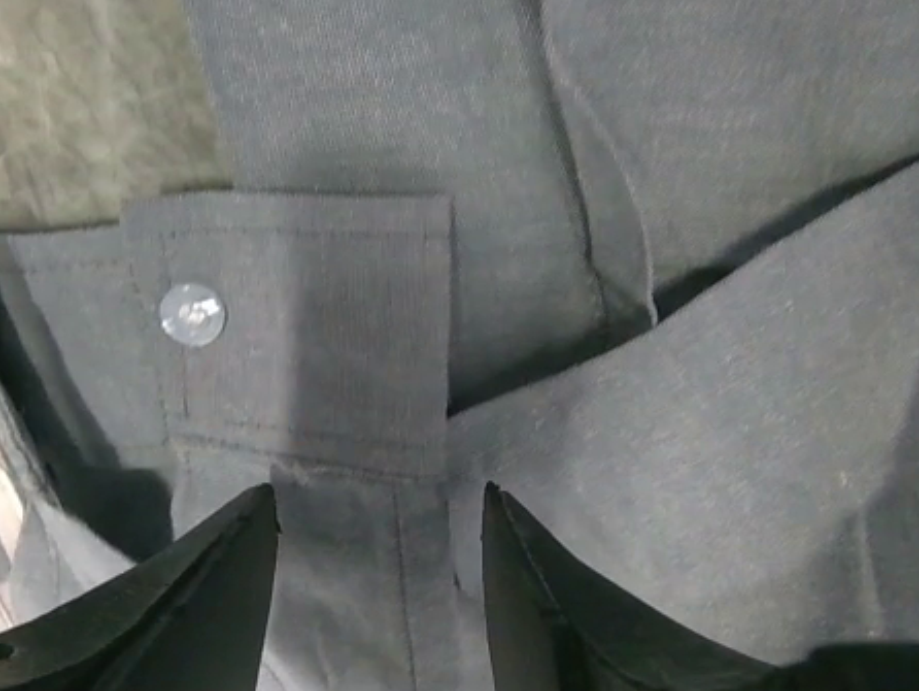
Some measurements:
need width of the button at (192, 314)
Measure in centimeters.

Around 1.2cm, I'd say.

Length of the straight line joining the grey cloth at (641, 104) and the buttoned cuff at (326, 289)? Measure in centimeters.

Looks like 6.1cm.

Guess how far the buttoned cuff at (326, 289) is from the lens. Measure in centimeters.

Somewhere near 14.7cm.

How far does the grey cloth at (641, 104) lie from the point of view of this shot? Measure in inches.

It's 5.0in away.

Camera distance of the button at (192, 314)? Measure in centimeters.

About 15.5cm.

